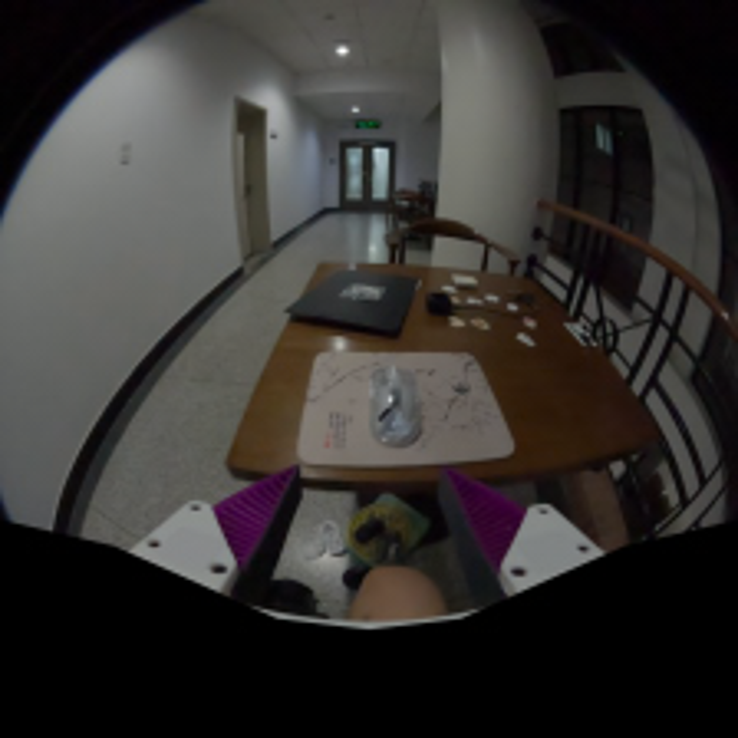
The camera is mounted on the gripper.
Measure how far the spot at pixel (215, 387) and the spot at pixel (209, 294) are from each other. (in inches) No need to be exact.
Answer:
48 inches.
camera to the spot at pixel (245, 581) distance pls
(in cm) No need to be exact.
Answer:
7 centimeters.
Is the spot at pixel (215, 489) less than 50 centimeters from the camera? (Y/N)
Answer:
N.
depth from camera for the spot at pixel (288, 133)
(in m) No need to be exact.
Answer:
3.23 meters.
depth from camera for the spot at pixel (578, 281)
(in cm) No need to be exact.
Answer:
111 centimeters.
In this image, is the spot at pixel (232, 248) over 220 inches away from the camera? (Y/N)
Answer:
N.
